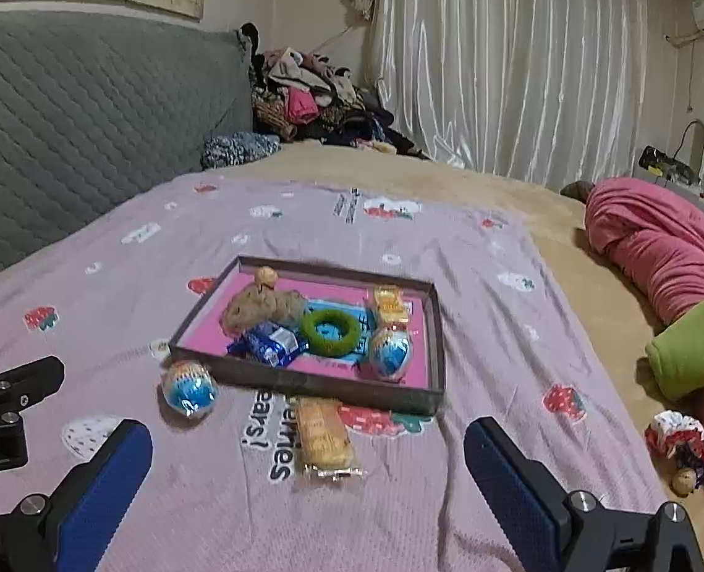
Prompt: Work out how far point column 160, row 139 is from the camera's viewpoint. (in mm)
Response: 1042

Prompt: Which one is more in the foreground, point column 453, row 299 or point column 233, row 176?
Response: point column 453, row 299

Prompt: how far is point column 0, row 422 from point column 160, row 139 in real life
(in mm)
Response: 1195

